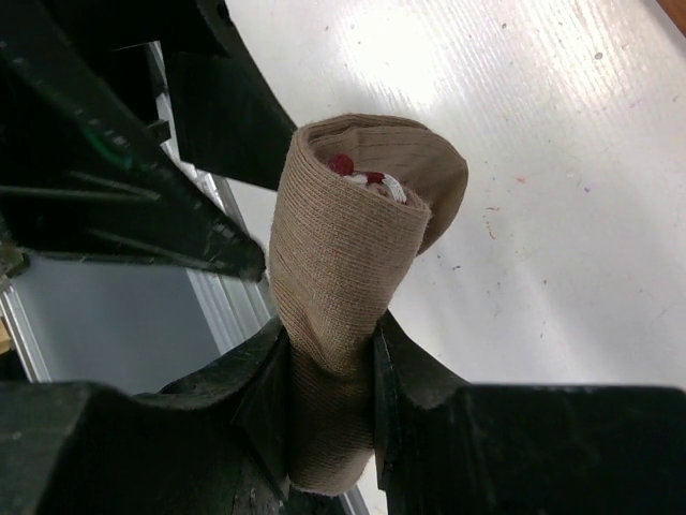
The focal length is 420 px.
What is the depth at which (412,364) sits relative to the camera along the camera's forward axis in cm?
8.8

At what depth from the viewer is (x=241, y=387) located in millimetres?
73

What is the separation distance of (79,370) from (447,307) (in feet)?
1.932

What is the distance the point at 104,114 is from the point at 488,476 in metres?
0.121

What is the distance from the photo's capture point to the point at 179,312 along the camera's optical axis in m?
0.494

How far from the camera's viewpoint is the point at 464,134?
30.5 centimetres

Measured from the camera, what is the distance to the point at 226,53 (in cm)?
15.2

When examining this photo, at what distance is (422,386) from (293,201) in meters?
0.052

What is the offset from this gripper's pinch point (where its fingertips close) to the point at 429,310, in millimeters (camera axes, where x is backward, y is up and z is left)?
(-192, -26, -68)

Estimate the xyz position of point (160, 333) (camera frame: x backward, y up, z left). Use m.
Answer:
(-0.520, -0.096, 0.237)

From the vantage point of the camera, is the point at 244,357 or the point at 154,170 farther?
the point at 154,170

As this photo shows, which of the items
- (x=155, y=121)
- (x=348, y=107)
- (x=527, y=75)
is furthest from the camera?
(x=348, y=107)

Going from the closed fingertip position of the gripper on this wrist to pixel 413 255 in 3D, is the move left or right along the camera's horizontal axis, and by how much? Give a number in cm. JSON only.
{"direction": "right", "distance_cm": 2.1}

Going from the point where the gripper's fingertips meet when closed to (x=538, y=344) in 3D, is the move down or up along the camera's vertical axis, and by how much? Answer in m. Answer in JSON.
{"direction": "down", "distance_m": 0.046}

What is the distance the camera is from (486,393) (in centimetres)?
3.4

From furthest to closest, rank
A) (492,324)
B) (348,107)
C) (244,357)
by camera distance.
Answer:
(348,107) → (492,324) → (244,357)

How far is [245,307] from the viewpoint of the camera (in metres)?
0.438

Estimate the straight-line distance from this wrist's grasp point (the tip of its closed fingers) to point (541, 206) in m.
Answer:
0.202

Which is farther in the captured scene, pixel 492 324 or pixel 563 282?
pixel 492 324

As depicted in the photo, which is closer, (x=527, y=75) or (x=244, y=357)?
(x=244, y=357)

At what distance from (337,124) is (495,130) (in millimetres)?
208

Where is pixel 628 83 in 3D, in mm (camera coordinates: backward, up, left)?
(-254, 105, -168)

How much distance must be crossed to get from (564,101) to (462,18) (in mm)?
92

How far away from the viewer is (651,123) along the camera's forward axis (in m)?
0.252

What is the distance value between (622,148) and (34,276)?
777 mm

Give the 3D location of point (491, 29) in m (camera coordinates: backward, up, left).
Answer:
(-0.285, 0.154, -0.095)

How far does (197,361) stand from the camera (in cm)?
49.3
